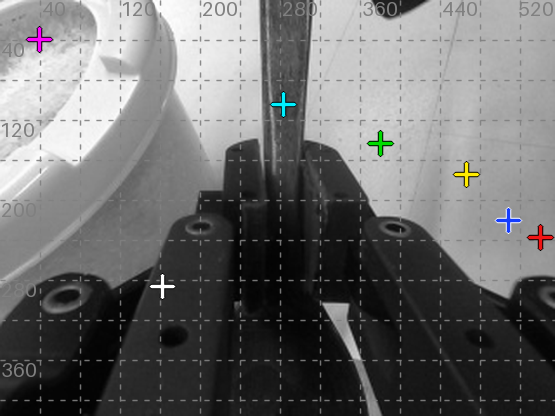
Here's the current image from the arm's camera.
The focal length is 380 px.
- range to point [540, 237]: 222 mm.
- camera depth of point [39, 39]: 201 mm.
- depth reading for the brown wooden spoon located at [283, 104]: 95 mm.
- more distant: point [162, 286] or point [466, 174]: Point [466, 174].
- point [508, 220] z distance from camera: 231 mm.
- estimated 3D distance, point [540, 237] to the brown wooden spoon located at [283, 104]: 199 mm.
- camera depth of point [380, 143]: 279 mm.
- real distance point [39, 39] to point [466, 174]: 271 mm.
